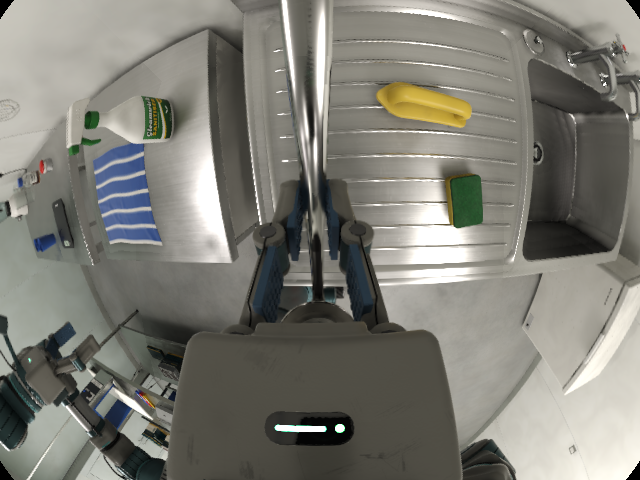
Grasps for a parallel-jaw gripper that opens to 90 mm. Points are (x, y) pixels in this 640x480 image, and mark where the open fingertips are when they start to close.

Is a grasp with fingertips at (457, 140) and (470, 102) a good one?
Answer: No

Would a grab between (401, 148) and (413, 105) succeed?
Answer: No

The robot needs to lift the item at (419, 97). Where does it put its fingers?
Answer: [[420, 122], [432, 82]]

